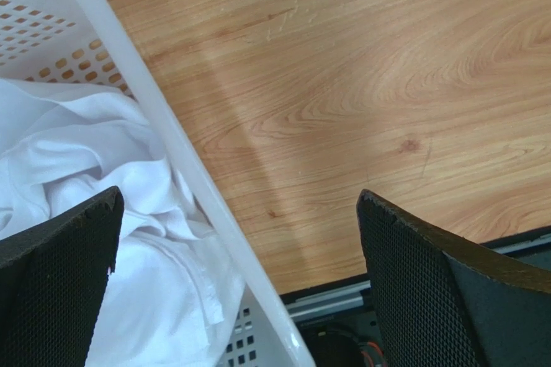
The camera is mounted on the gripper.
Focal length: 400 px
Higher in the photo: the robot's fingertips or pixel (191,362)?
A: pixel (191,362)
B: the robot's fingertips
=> B
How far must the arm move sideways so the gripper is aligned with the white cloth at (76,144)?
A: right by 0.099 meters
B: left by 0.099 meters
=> B
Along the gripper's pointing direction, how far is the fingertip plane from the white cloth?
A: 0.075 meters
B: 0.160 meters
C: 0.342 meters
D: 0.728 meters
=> A
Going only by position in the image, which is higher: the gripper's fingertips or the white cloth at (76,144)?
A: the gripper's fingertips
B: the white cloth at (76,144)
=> B
